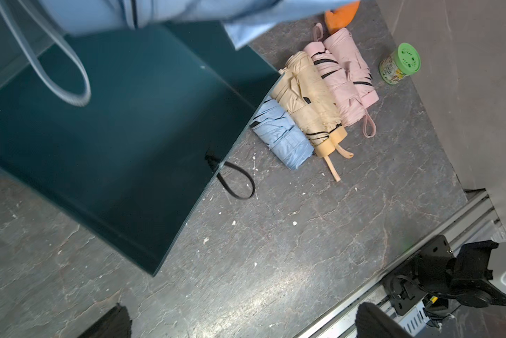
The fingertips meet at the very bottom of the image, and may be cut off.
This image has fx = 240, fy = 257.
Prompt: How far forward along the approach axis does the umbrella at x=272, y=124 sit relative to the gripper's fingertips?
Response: 34 centimetres

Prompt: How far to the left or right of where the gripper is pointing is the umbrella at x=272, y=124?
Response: right: 5 centimetres

